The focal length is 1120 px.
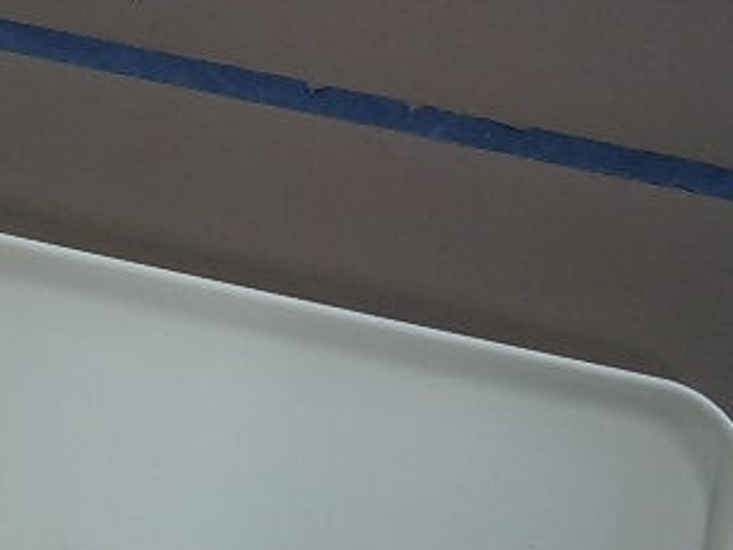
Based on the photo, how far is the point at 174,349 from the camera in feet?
1.142

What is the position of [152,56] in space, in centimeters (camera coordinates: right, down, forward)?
(-6.8, -7.0, 35.2)

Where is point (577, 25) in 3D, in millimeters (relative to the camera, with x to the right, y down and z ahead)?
(67, -79, 349)

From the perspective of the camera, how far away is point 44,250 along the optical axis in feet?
1.128

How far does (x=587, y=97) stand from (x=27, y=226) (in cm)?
18.1

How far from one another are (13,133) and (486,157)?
150 millimetres

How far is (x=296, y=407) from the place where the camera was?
0.347 meters

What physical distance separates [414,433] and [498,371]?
0.032 meters

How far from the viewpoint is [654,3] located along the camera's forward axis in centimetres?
34.9

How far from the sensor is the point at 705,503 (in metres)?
0.341

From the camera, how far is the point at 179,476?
34.7 centimetres

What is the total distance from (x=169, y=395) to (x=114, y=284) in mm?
38

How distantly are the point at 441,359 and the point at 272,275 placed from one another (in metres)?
0.058

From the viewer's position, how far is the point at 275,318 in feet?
1.138

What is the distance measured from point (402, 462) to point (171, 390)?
7.4 centimetres

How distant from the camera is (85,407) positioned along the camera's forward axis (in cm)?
34.8

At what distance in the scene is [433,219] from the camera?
34.9 centimetres

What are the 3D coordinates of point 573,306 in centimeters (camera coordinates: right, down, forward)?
(6.4, 1.0, 34.7)
